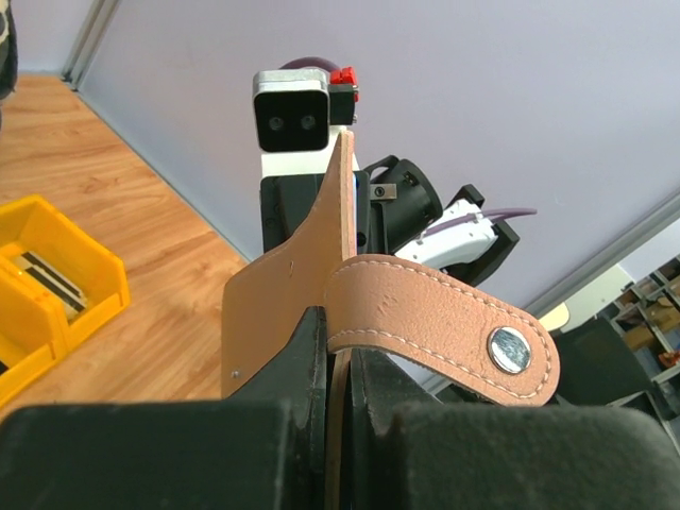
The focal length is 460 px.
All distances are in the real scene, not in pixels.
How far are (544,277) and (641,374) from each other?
1.802 meters

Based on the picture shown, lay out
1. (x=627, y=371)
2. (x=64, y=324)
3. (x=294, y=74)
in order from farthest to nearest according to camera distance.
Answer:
1. (x=627, y=371)
2. (x=64, y=324)
3. (x=294, y=74)

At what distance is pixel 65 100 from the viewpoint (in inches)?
34.94

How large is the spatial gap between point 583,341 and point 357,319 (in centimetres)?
272.3

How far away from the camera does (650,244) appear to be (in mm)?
3405

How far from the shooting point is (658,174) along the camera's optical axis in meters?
0.737

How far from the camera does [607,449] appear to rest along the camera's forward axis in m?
0.032

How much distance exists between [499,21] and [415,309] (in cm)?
78.1

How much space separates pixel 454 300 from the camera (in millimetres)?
104

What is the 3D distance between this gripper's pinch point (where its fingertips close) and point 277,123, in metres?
0.154

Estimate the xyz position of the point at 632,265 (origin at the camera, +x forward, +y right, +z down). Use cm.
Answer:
(348.7, 225.5, 7.8)

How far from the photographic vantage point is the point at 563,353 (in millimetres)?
2462

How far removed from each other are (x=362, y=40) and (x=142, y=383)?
65.5cm

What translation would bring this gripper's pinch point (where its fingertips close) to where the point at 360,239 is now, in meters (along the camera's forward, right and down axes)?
(0.097, 0.010, -0.028)

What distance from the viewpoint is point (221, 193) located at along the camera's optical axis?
3.240 feet

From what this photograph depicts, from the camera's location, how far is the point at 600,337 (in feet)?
7.902

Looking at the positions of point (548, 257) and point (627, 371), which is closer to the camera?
point (548, 257)

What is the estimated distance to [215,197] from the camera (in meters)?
0.995

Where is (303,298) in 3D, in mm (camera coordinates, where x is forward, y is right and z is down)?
(156, -12, 15)

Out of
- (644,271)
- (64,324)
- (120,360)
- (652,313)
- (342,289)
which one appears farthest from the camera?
(652,313)

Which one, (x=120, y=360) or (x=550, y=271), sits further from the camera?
(x=550, y=271)

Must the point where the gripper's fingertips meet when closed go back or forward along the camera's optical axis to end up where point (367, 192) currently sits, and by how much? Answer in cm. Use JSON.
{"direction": "forward", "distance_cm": 10.5}

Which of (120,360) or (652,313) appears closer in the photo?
(120,360)

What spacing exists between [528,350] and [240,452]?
0.081m

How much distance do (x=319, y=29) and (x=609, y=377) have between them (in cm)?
222.4

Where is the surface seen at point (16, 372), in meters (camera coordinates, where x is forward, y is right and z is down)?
(0.461, -0.328, 0.119)

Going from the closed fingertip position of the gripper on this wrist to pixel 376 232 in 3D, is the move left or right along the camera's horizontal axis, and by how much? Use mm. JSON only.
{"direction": "right", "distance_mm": 22}
